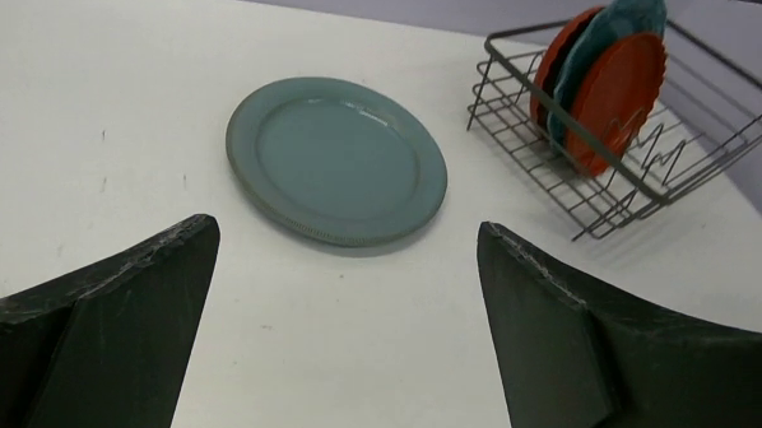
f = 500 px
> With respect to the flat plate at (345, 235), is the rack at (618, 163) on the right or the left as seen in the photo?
Right
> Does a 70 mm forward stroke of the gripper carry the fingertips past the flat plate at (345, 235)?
No
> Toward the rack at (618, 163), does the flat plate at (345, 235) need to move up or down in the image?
Up
